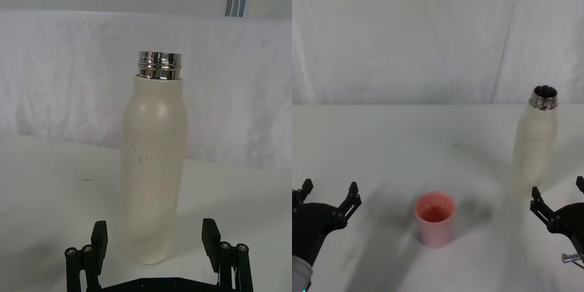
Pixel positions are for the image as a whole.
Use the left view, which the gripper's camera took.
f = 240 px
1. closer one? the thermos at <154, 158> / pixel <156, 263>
thermos at <154, 158>
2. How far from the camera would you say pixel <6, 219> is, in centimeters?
33.3
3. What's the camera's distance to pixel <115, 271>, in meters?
0.264
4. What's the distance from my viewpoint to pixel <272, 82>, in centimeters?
52.3
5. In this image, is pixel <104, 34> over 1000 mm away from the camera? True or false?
false
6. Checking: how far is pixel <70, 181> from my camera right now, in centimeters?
44.3
